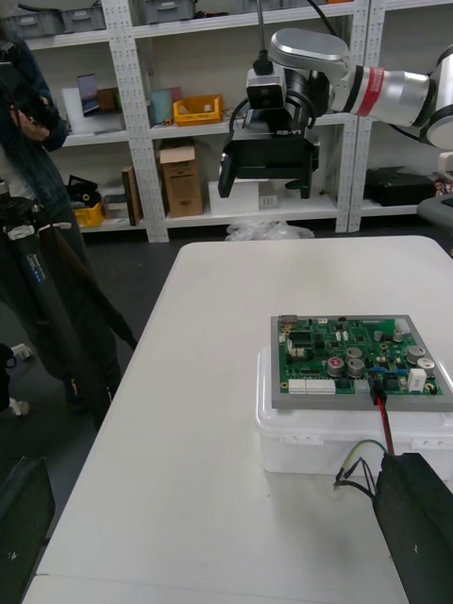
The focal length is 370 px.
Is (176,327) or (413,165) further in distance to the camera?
(413,165)

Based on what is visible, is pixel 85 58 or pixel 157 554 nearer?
pixel 157 554

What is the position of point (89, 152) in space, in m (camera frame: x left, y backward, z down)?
(1.038, -2.849, -1.149)

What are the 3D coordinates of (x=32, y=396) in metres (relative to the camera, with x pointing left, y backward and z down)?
(0.844, -1.628, 0.427)

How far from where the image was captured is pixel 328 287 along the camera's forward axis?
0.910m

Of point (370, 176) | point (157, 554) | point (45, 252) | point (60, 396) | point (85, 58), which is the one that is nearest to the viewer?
point (157, 554)

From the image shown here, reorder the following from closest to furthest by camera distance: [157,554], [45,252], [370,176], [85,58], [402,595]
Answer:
[402,595]
[157,554]
[45,252]
[85,58]
[370,176]

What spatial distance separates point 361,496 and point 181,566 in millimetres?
234

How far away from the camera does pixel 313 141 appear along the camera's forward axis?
0.443m

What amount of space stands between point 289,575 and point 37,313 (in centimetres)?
73.3

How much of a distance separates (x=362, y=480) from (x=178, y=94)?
2.828m

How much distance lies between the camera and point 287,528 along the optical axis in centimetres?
43.9

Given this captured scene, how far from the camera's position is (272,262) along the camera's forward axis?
1.045 meters

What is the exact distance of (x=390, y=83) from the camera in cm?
52.7

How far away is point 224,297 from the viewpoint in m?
0.901

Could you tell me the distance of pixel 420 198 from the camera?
260.5cm

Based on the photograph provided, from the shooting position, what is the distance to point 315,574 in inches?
15.63

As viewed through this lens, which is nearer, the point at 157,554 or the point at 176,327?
the point at 157,554

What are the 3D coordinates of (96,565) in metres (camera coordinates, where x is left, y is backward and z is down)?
(0.145, -0.420, 0.305)

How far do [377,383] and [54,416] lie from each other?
1.465 metres

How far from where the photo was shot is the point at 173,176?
2.671 metres

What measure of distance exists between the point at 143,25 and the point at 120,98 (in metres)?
0.466

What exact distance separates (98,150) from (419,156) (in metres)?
2.458
